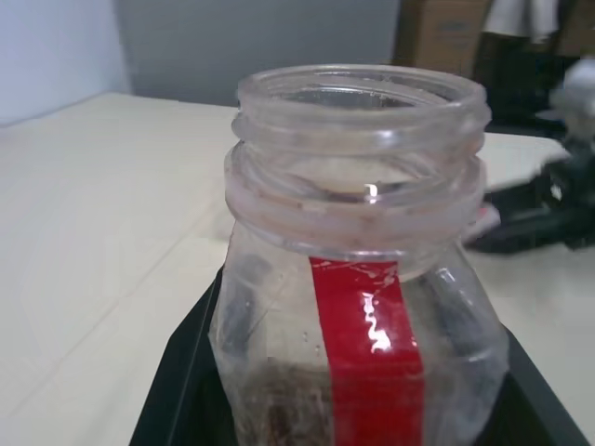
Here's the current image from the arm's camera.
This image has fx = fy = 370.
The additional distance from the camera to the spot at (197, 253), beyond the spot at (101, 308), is 2.0in.
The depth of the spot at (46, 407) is 7.1in.
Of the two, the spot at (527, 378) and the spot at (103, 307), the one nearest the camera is the spot at (527, 378).
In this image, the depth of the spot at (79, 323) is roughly 8.8in.
